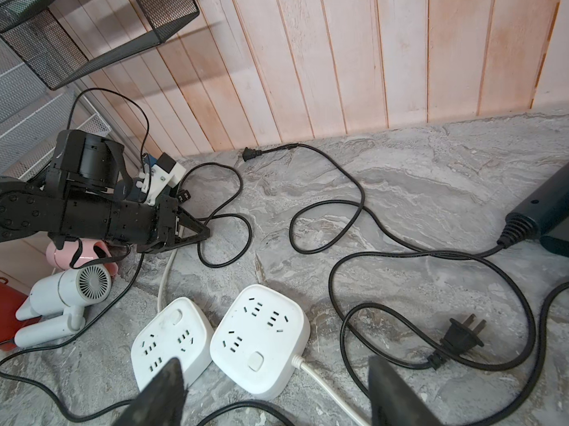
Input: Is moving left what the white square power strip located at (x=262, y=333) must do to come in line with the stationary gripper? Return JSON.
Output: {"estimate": false}
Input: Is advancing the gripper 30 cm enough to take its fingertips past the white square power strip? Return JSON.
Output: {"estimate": true}
